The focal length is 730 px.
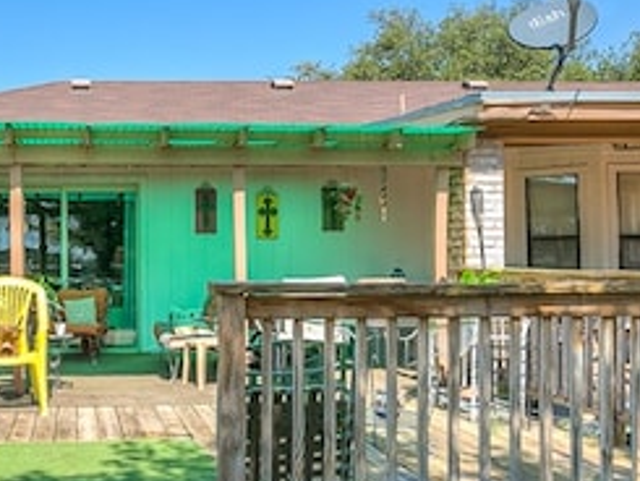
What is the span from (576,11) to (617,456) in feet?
14.0

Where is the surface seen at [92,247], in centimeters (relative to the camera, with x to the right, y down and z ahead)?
(-301, 8, 921)

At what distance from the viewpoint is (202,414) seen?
549 centimetres

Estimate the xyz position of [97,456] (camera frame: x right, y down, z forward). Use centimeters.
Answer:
(-134, 130, 419)

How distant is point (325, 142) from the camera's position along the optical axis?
683 cm

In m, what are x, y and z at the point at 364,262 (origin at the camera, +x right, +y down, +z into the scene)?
(0.46, 0.29, 9.87)

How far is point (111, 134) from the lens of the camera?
6138 millimetres

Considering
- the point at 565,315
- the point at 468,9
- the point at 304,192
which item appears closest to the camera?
the point at 565,315

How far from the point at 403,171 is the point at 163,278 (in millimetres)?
3438

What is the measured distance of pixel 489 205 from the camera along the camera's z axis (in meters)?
7.84

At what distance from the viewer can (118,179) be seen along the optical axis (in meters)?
9.00

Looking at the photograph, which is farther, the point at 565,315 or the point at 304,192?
the point at 304,192

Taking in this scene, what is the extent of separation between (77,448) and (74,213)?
5.35m

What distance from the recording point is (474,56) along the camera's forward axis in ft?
90.3

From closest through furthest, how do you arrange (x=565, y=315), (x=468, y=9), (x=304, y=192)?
(x=565, y=315)
(x=304, y=192)
(x=468, y=9)

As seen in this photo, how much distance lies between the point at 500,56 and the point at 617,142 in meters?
19.6

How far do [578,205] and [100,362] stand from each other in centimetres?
599

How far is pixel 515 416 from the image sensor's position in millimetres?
3064

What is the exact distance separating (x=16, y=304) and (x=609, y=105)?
5764mm

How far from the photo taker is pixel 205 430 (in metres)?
4.98

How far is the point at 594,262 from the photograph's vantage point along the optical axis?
31.8 feet

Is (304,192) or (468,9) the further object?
(468,9)
